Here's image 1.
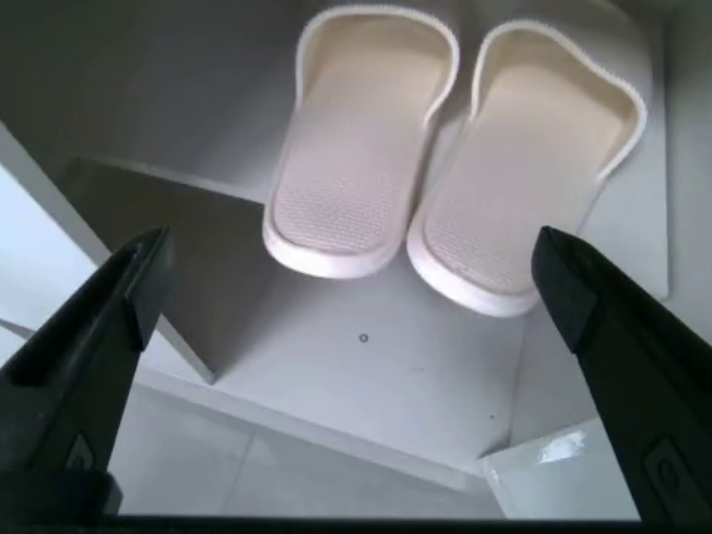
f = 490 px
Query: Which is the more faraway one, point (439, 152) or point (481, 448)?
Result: Point (481, 448)
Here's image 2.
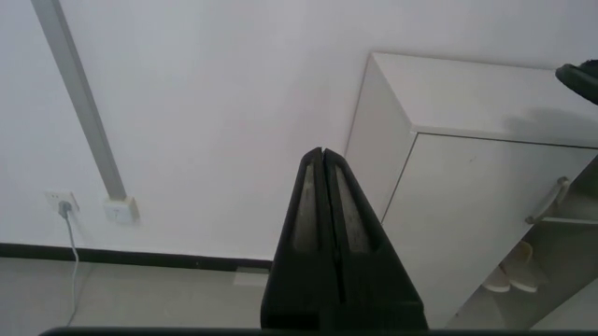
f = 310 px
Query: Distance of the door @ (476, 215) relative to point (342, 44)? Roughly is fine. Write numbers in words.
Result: Four hundred eleven millimetres
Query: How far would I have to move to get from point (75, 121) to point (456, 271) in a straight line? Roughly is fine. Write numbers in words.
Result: Nine hundred three millimetres
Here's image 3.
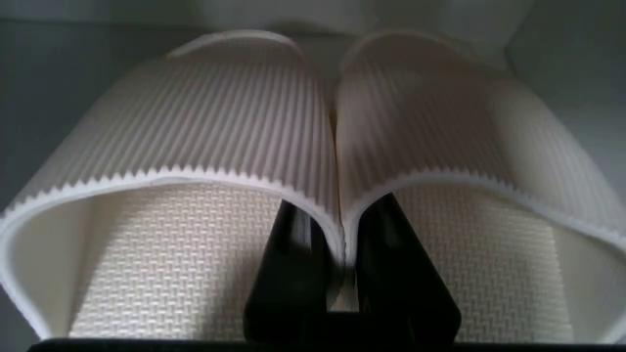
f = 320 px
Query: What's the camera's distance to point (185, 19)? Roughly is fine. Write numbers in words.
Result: Two hundred thirty-six millimetres
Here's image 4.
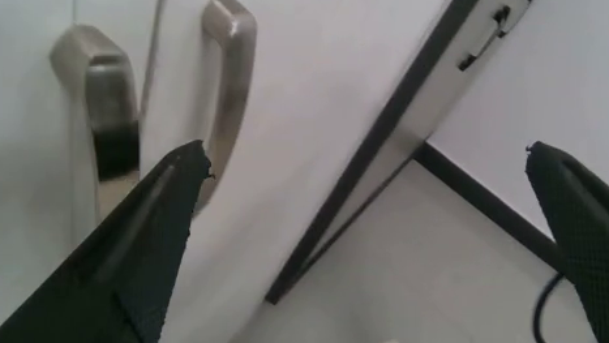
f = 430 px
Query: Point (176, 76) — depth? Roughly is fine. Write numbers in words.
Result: One hundred eighty-four millimetres
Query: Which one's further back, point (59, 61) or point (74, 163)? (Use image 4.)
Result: Point (74, 163)
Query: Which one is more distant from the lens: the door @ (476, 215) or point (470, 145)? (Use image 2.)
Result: The door @ (476, 215)
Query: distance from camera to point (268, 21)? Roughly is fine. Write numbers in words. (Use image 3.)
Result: Two hundred thirty-one millimetres
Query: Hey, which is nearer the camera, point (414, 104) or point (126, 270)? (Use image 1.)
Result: Point (126, 270)
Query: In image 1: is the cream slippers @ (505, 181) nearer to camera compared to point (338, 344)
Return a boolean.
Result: True
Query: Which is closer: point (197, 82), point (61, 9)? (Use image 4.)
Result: Point (61, 9)
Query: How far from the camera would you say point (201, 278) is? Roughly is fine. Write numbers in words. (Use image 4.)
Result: Three hundred fifty-five millimetres
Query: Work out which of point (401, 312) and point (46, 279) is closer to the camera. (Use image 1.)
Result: Point (46, 279)
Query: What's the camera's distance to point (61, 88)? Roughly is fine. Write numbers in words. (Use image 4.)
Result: One hundred thirty-eight millimetres
